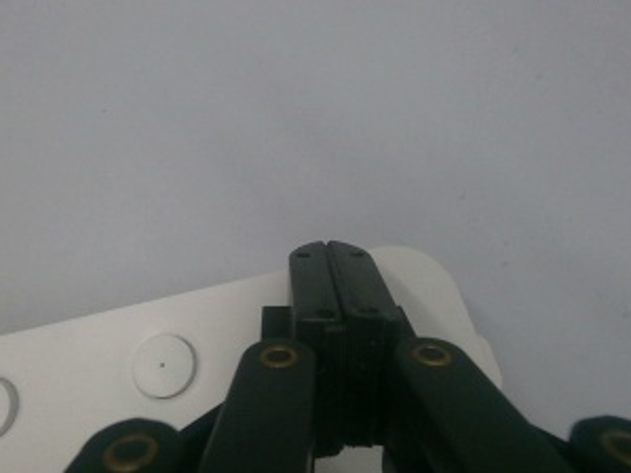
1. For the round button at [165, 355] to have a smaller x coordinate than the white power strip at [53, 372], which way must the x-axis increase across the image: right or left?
left
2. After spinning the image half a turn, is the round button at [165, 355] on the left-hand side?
no
